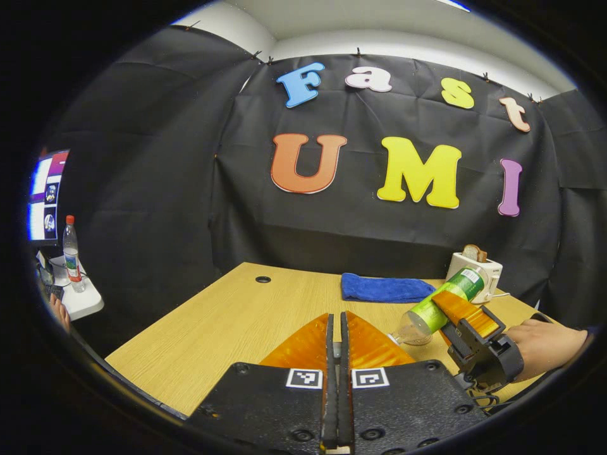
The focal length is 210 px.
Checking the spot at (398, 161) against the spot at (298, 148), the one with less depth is the spot at (398, 161).
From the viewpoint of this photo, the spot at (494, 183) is 53.1 cm away.
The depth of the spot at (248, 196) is 80.9 cm.
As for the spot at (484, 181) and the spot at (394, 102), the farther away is the spot at (394, 102).
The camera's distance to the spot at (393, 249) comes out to 67.8 cm.
